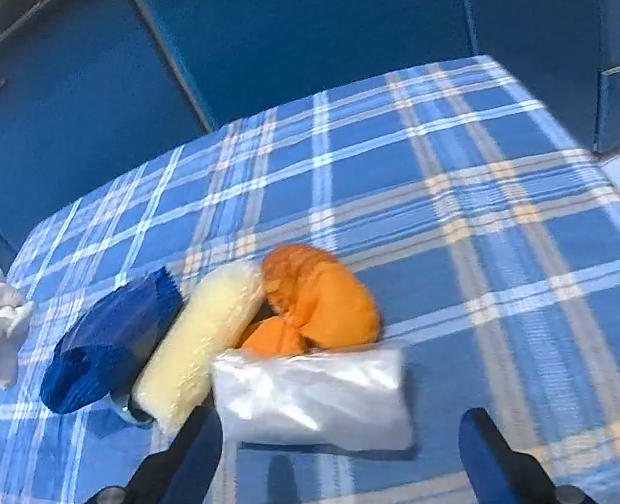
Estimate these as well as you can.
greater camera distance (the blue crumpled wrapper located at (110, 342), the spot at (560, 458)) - the blue crumpled wrapper located at (110, 342)
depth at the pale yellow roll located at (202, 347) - 6.6 inches
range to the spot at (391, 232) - 8.2 inches
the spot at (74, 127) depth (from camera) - 20.1 inches
